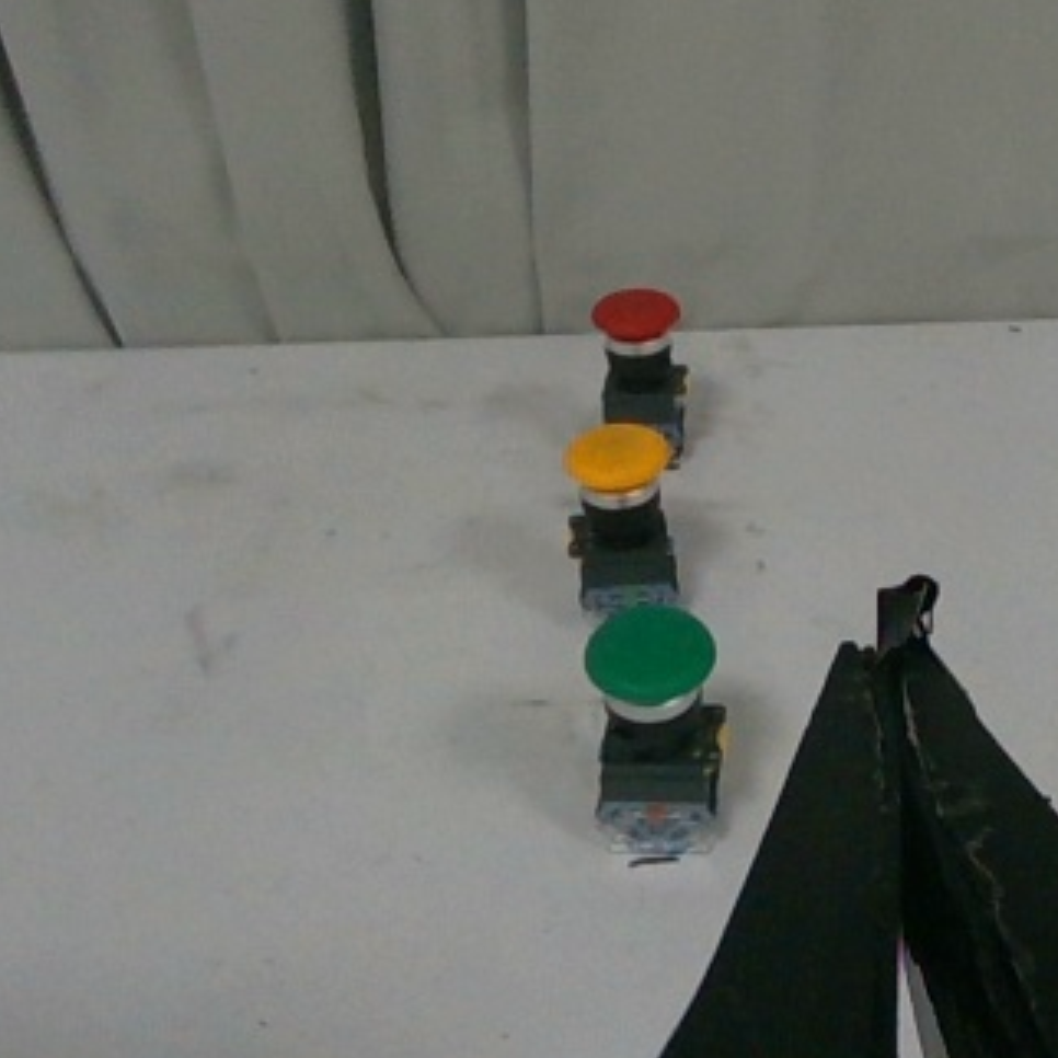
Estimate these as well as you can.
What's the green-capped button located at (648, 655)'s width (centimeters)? I'd say 3.7cm.
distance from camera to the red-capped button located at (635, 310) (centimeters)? Depth: 56.8cm.
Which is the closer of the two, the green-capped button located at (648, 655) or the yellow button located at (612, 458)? The green-capped button is closest.
